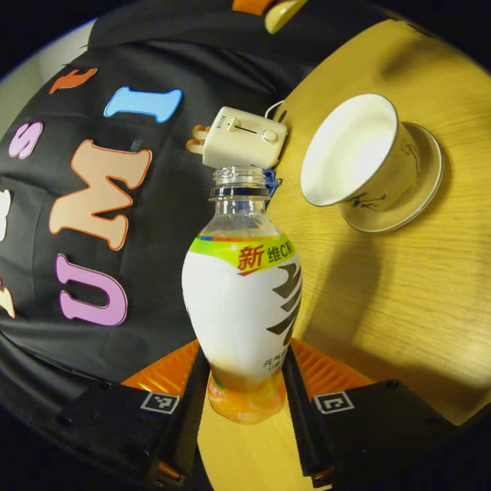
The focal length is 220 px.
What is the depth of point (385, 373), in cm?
7.8
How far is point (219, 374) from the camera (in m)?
0.104
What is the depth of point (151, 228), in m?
0.637
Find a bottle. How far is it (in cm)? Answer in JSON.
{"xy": [242, 264], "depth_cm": 8.4}
